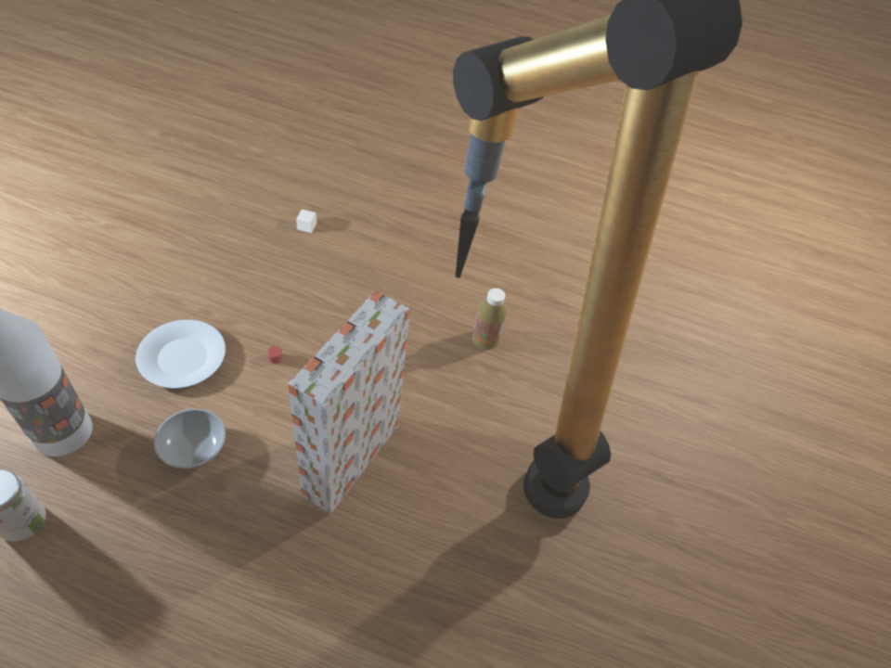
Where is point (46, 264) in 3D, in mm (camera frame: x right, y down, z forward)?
(-754, -131, 1310)

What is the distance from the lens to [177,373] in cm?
118.7

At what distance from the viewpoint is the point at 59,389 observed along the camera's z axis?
99.0cm

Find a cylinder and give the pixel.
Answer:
(275, 354)

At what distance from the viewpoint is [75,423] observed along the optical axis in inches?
41.43

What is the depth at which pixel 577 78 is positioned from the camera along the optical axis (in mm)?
691

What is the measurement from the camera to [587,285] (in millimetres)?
804

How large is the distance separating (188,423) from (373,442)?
1.003ft

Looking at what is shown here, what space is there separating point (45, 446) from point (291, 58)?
3.979 feet

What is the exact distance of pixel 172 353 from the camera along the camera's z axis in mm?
1211

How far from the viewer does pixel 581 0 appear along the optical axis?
2.23m

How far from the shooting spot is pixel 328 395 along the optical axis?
835 millimetres

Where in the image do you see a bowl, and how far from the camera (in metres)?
(189, 439), 1.113 metres

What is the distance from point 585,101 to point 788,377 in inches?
36.50

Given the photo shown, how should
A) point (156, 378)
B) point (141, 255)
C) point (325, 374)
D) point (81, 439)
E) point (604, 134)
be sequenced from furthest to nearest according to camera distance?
point (604, 134)
point (141, 255)
point (156, 378)
point (81, 439)
point (325, 374)

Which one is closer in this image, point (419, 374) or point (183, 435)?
point (183, 435)

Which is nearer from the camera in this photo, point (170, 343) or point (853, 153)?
point (170, 343)

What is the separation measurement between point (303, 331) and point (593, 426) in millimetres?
583

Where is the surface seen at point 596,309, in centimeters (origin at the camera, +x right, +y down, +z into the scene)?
(17.5, -2.9, 80.5)
